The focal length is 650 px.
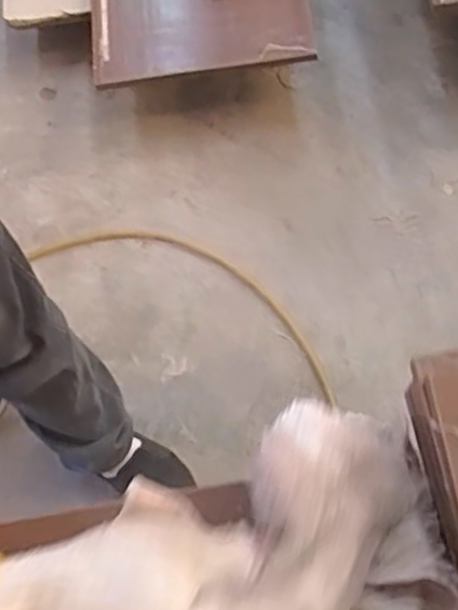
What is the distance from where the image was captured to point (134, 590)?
11.23 inches

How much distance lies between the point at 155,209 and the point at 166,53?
0.28 metres

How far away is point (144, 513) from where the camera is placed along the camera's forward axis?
1.056 feet

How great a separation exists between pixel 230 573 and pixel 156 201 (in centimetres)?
99.9

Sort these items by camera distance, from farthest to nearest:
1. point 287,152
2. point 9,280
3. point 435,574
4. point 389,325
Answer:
1. point 287,152
2. point 389,325
3. point 9,280
4. point 435,574

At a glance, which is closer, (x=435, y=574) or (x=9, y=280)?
(x=435, y=574)

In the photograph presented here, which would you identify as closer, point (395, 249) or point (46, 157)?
point (395, 249)

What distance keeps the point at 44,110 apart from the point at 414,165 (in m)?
0.73

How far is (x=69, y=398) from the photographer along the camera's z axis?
89.2 cm

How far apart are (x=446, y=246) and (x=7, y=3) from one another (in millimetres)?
933

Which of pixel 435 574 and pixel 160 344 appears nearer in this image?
pixel 435 574

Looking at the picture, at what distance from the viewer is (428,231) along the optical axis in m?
1.14

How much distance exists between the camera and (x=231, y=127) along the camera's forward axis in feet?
4.16

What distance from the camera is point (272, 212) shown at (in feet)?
3.93

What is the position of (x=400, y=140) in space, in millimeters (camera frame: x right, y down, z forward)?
(335, -321, 1224)

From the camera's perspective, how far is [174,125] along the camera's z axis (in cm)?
128.9

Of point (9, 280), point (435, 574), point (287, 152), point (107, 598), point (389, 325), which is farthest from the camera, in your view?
point (287, 152)

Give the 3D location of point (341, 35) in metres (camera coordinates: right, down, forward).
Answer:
(0.233, -0.554, 1.294)

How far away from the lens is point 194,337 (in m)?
1.16

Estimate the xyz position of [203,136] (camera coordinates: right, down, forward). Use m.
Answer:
(-0.043, -0.328, 1.271)

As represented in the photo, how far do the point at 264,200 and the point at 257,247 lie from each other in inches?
3.96

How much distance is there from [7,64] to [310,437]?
1.26m

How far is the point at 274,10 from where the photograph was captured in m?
1.15
